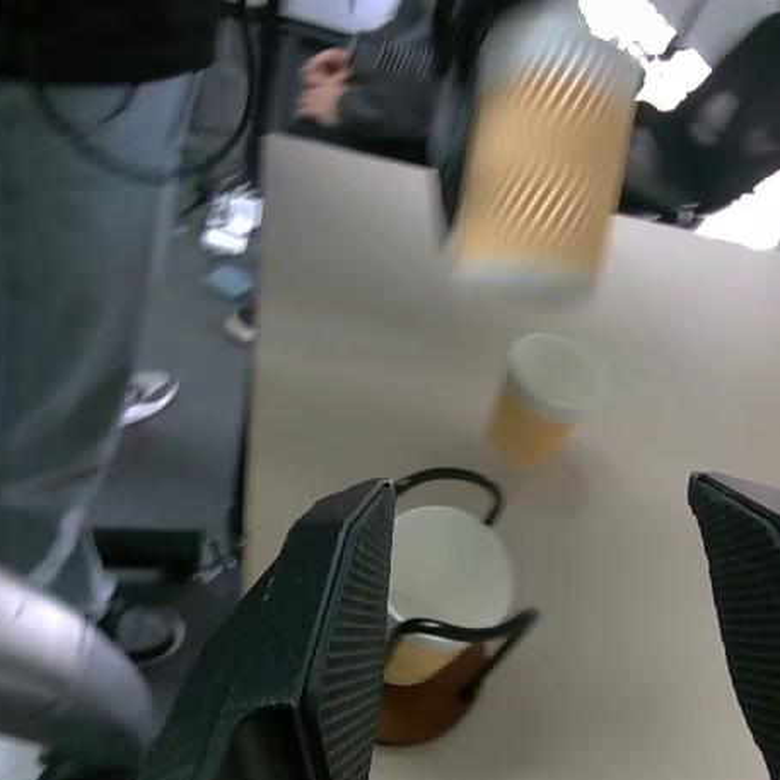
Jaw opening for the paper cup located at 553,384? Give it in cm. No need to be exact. The width across the paper cup located at 553,384 works out to 6 centimeters.
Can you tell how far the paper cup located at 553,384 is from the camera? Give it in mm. The depth of the paper cup located at 553,384 is 485 millimeters.
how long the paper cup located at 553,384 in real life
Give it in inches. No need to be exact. The overall length of the paper cup located at 553,384 works out to 4 inches.
